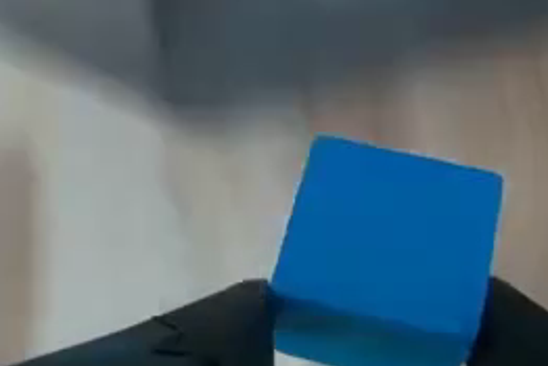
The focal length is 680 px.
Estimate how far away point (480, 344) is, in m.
0.090
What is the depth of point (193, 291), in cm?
19.6
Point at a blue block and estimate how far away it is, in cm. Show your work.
Location: (379, 285)
Opposite edges: (283, 240), (485, 287)
Size in the image = √((485 - 283)² + (287 - 240)²) = 207 px
Actual size ≈ 3.0 cm
Depth = focal length × actual size / size in the image = 680 × 3.0 / 207 = 9.9 cm
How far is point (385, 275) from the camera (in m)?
0.097
